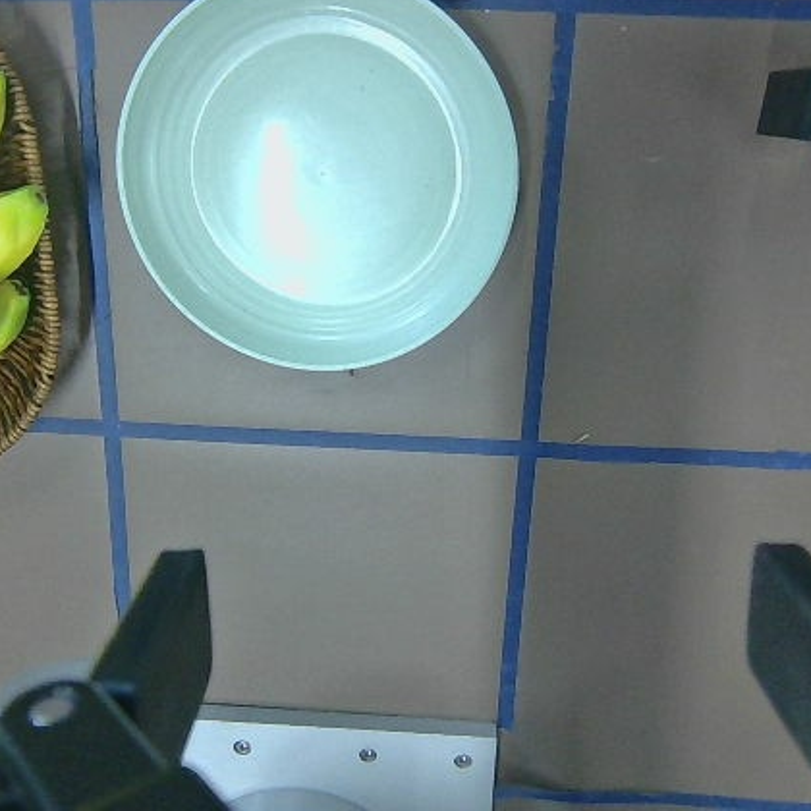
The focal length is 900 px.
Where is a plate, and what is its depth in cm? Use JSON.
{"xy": [317, 155], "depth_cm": 45.5}
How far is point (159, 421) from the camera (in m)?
0.51
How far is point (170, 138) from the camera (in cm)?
44.9
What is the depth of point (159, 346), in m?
0.50
